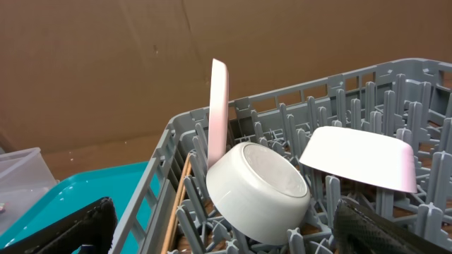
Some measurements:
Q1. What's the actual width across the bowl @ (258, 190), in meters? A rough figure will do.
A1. 0.10

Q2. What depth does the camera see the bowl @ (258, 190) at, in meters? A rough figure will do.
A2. 0.22

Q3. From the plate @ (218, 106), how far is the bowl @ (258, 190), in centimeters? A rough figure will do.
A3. 11

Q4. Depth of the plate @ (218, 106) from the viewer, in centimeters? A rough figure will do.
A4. 28

